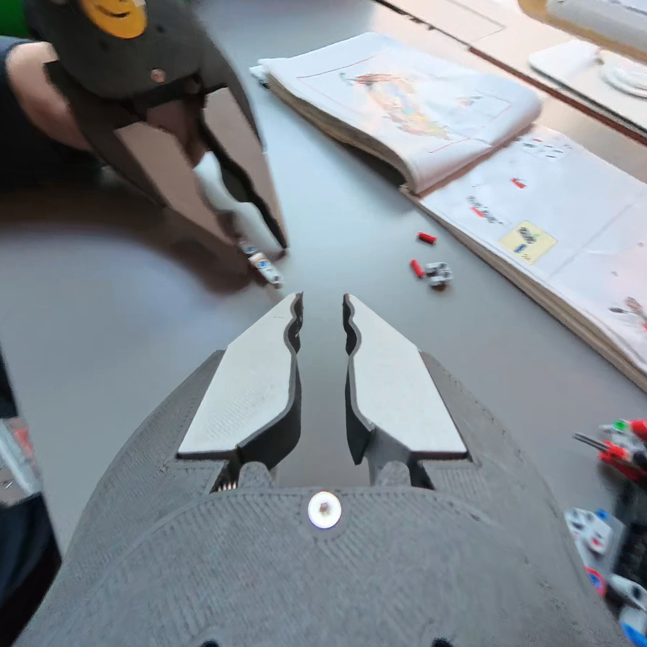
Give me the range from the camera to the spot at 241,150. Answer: 7.0in or so.
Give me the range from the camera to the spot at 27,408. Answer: 6.2in or so.
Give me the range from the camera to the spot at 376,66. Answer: 13.1in or so.
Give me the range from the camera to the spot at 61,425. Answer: 6.1in or so.
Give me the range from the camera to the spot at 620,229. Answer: 9.0in or so.
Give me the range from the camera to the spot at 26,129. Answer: 7.5in or so.
